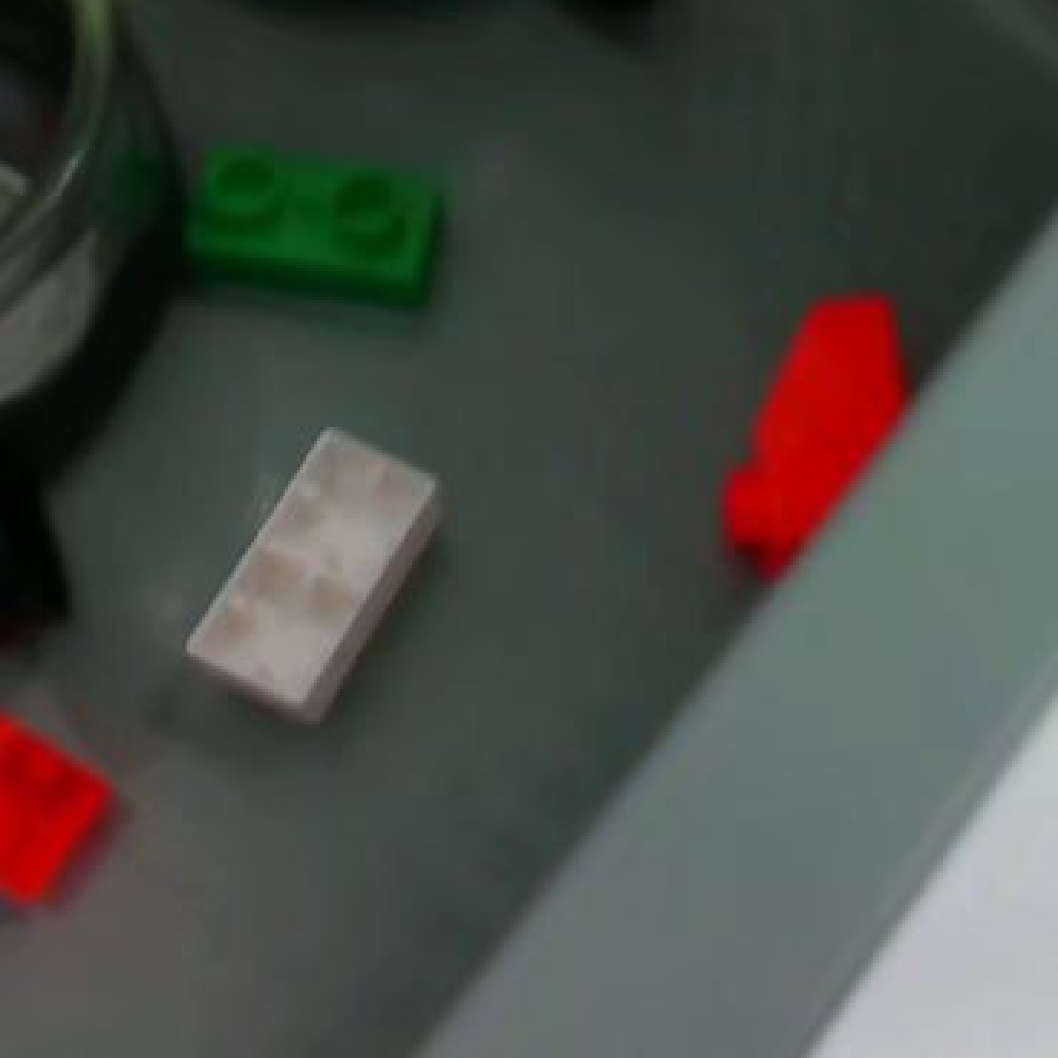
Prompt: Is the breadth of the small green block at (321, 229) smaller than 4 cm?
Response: yes

